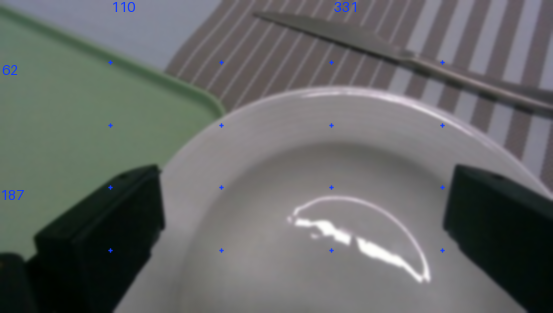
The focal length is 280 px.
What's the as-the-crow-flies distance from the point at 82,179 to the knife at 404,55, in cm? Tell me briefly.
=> About 23.3 centimetres.
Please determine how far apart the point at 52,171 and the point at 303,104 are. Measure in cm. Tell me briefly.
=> I get 16.7 centimetres.
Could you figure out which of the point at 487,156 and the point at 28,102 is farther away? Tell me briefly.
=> The farther one is the point at 28,102.
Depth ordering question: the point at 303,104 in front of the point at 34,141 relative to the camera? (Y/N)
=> Y
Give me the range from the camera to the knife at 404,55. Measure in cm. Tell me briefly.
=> Roughly 20.0 centimetres from the viewpoint.
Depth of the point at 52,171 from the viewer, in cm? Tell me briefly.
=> Maybe 18.4 centimetres.
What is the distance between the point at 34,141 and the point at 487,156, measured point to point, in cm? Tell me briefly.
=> Close to 27.7 centimetres.
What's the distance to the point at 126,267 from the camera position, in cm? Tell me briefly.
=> Approximately 6.9 centimetres.
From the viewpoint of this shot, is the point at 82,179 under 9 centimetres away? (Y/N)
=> N
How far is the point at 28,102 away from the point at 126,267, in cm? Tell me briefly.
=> I get 20.7 centimetres.
